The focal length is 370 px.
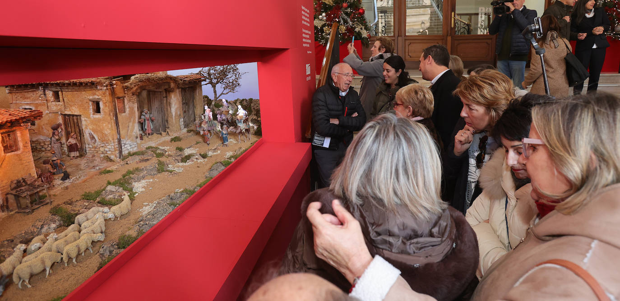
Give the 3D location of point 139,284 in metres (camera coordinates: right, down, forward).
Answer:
(-0.80, 0.62, 1.74)

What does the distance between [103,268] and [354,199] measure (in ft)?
4.10

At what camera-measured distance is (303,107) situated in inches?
183

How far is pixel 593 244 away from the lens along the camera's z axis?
0.75 m

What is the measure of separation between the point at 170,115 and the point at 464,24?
983 cm

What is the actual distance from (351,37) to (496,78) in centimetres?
687

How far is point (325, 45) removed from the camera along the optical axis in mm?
8492

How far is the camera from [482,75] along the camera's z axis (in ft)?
7.79

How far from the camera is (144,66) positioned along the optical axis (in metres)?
1.97

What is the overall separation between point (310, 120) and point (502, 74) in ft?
8.85

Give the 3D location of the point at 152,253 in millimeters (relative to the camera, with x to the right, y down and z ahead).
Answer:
(-854, 558, 2023)

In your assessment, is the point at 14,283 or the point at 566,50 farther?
the point at 566,50

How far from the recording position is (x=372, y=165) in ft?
4.41

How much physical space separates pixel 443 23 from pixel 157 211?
33.1ft

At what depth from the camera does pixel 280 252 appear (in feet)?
10.9

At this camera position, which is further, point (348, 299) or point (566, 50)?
point (566, 50)

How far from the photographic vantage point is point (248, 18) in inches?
104

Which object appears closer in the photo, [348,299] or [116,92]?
[348,299]

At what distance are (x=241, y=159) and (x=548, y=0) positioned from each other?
10.1 meters

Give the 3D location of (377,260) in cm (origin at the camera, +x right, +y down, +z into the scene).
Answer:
(19, 31, 104)

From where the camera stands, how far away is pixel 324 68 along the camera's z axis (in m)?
5.38

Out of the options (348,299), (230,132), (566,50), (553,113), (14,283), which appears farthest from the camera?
(566,50)

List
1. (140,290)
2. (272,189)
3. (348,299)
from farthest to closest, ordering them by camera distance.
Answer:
1. (272,189)
2. (140,290)
3. (348,299)
